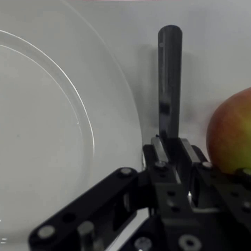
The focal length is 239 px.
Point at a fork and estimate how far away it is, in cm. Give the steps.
Position in the image: (170, 73)
Endpoints: (169, 24), (169, 138)
Size in pixels = 138 - 24 = 114 px
True size ≈ 7.7 cm
Depth = focal length × true size / size in pixels = 239 × 7.7 / 114 = 16.1 cm
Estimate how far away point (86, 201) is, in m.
0.098
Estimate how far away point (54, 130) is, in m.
0.190
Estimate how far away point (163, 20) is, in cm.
17.5
